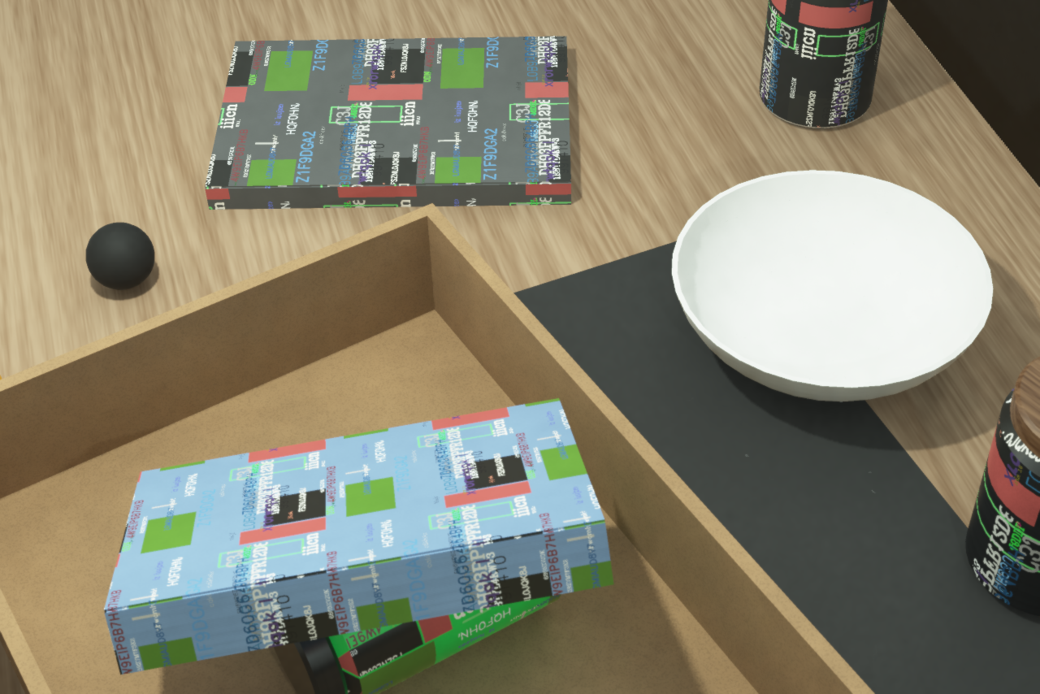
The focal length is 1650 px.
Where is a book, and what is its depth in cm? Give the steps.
Position in the image: (354, 535)
Edge pixels: (113, 576), (592, 488)
Span in pixels = sqrt((592 - 113)**2 + (576 - 488)**2) = 487 px
Real span ~ 20.2 cm
Distance = focal length * real span / span in pixels = 1650 * 20.2 / 487 = 68.4 cm
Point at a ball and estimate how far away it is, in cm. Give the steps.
Position in the image: (119, 256)
Edge pixels: (96, 232), (144, 280)
Span in pixels = sqrt((144 - 96)**2 + (280 - 232)**2) = 68 px
Real span ~ 3.9 cm
Distance = focal length * real span / span in pixels = 1650 * 3.9 / 68 = 94.6 cm
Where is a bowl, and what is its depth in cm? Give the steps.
Position in the image: (831, 284)
Edge pixels: (674, 286), (992, 286)
Span in pixels = 992 - 674 = 318 px
Real span ~ 17.3 cm
Distance = focal length * real span / span in pixels = 1650 * 17.3 / 318 = 89.8 cm
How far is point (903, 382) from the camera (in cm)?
85.4
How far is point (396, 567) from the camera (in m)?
0.66
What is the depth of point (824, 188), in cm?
97.4
